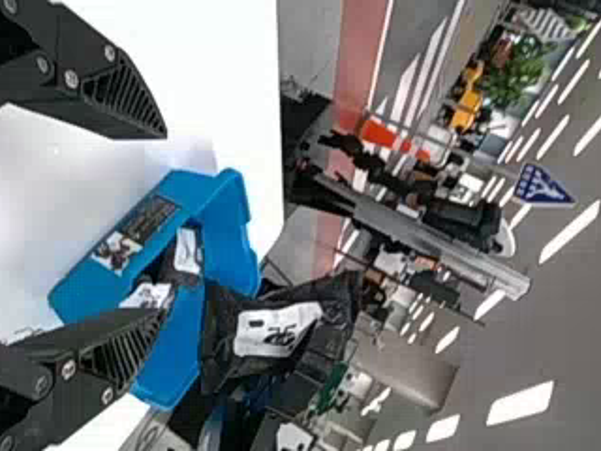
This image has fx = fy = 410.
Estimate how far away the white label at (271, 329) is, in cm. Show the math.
True span ≈ 5.2 cm
Endpoints: (237, 329), (305, 329)
Span in pixels = 305 - 237 = 68 px
Distance = focal length * true span / span in pixels = 410 * 5.2 / 68 = 31.4 cm
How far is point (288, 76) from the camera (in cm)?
222.6
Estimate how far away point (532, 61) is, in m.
9.819
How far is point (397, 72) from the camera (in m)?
4.342
